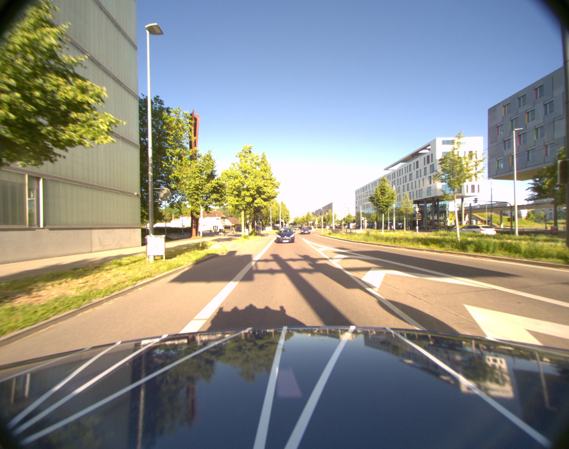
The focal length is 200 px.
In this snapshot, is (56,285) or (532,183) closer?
(56,285)

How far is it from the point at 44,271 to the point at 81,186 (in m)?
5.38

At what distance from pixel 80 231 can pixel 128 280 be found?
7.33 meters

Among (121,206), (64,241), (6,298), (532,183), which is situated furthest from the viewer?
(532,183)

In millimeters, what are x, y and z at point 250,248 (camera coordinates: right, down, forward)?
(-2924, 1763, 16454)

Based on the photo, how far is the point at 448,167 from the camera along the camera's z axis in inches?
488

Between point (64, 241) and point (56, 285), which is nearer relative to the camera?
point (56, 285)

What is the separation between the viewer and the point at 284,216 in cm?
7764

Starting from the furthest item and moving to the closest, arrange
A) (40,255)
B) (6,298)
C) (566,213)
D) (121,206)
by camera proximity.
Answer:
(121,206)
(40,255)
(566,213)
(6,298)

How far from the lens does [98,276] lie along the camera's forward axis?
6.70 meters

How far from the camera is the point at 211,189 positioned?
13.2 meters

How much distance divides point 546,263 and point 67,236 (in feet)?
64.1

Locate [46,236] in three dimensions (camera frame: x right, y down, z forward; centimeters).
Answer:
(-1075, 43, 897)

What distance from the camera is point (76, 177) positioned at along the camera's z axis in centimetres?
1033

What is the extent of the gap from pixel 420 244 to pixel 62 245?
756 inches

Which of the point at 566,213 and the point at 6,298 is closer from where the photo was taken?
the point at 6,298

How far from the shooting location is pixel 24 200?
8.24m

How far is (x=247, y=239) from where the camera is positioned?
23.9m

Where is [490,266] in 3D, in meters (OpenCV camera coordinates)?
(7.20, 1.41, 7.01)

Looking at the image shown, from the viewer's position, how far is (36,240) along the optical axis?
863cm

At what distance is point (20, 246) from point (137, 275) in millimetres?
5787

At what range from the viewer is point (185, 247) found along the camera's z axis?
15562 mm

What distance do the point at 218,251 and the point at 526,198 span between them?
40.1 metres
